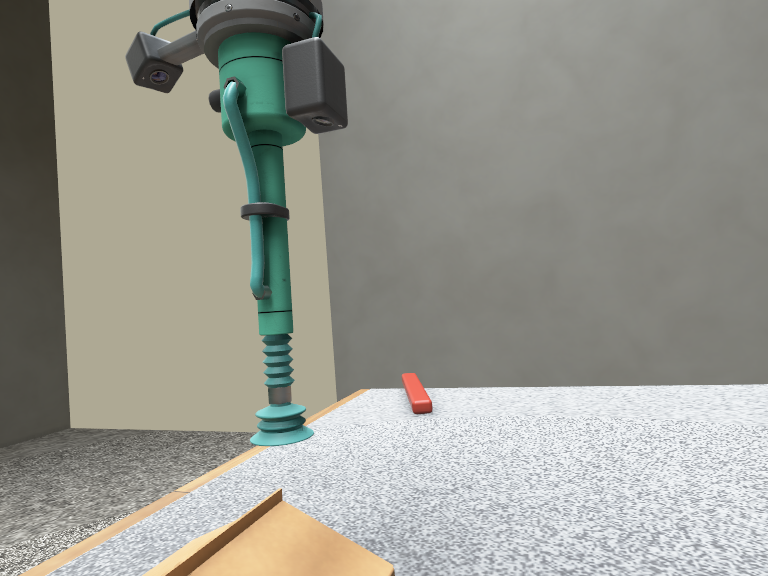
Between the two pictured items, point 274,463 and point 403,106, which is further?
point 403,106

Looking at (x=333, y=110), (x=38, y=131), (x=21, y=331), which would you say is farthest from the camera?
(x=38, y=131)

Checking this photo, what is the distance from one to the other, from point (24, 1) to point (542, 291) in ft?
16.836

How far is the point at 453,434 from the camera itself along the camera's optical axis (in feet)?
2.467

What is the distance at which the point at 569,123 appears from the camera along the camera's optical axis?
2.340 m

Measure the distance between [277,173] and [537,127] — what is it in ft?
7.992

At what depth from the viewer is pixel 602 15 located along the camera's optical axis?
90.32 inches

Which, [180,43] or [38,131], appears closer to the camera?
[180,43]

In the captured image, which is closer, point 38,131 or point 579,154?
point 579,154

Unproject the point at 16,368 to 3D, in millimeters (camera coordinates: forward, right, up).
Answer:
(3841, -3065, -671)

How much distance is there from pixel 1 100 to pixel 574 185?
181.49 inches

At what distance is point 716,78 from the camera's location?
2.137 metres

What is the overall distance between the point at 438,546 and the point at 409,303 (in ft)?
7.203

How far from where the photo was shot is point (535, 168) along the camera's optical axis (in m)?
2.391

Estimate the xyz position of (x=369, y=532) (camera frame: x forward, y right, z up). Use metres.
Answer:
(0.450, -0.014, -0.239)

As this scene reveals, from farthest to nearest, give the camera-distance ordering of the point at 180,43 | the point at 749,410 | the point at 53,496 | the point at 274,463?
the point at 53,496 → the point at 749,410 → the point at 274,463 → the point at 180,43

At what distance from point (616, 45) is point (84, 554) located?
2.742 m

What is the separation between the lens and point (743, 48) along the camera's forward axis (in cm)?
210.4

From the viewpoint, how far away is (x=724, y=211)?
83.59 inches

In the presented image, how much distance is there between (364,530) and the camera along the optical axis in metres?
0.454

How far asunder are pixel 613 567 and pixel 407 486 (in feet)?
0.803

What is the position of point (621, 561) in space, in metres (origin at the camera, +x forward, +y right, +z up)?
(0.372, 0.192, -0.221)

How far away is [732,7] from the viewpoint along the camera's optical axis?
2.119m
